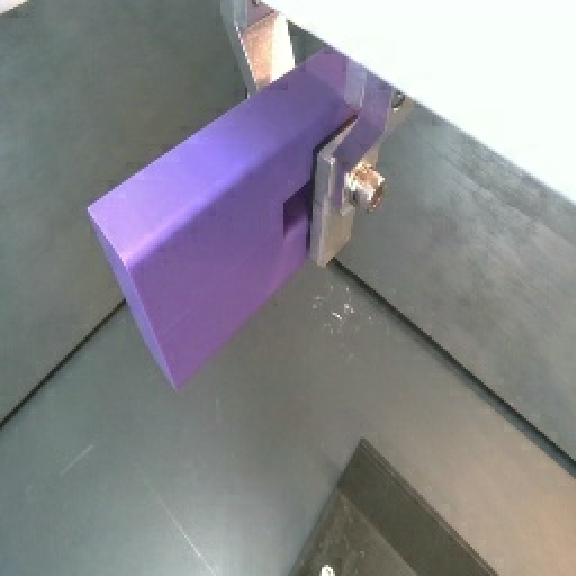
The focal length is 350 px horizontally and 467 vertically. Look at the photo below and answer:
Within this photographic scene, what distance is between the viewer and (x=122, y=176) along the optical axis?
1.167ft

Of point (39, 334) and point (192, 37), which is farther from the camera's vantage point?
point (192, 37)

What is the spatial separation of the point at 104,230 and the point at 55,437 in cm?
28.7

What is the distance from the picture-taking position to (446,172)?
342 mm

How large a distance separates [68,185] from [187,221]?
29.3 cm

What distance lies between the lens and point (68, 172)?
0.328 meters

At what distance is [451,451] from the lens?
31.8cm

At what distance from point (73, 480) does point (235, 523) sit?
141 mm

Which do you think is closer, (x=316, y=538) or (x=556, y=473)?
(x=316, y=538)

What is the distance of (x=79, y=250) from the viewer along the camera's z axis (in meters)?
0.337

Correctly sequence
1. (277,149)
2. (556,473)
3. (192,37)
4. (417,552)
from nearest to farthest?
(277,149), (417,552), (556,473), (192,37)

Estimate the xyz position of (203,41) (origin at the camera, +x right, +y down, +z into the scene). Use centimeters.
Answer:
(-8.9, -21.3, 39.9)

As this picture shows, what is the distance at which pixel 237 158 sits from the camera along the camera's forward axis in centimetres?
11.0

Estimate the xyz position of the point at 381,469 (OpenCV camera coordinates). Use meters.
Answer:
(0.079, 0.105, 0.275)

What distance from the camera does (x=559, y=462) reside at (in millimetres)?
316

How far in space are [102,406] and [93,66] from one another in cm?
24.2

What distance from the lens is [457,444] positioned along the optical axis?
0.320 metres

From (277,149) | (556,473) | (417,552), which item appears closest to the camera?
(277,149)

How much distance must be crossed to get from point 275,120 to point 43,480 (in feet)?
1.023

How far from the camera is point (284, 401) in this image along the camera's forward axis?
33.2cm

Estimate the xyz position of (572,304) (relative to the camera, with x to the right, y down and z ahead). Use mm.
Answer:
(254, 10, 304)
